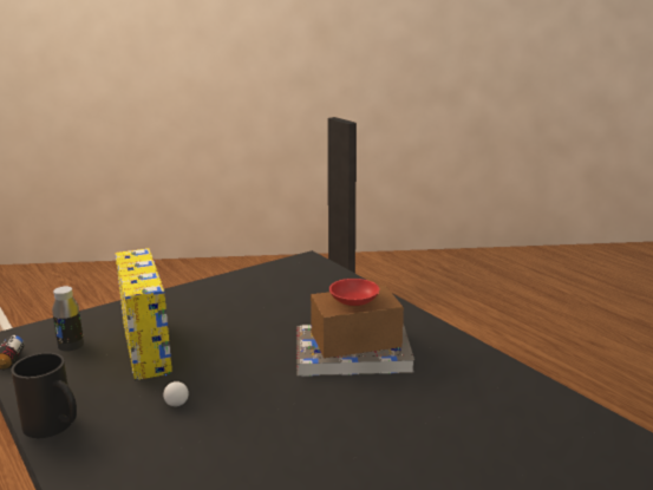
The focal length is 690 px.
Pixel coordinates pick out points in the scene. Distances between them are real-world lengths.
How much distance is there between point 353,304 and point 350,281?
76 millimetres

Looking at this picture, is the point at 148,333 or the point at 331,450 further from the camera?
the point at 148,333

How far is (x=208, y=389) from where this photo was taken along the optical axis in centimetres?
112.1

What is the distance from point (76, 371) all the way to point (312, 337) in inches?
15.88

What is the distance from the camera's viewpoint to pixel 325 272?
156.1 centimetres

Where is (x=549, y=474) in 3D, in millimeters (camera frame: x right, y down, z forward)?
(298, 306, 921)

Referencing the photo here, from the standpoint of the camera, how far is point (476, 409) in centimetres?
106.1

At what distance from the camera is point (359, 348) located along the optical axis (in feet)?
3.84

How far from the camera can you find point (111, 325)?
1.33 m

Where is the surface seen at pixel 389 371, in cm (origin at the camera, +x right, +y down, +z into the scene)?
(10.5, 21.2, 115.9)

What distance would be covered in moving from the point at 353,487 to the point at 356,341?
302 mm

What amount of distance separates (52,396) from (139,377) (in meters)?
0.17

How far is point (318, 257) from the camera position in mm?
1640

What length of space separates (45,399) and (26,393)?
0.087 ft

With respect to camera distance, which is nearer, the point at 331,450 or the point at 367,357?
the point at 331,450

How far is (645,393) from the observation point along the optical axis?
2593 millimetres

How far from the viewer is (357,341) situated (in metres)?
1.16

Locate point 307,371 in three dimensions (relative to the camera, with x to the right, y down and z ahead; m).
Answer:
(-0.031, 0.211, 1.153)

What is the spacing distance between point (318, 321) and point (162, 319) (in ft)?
0.84

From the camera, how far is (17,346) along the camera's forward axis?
1.21 m
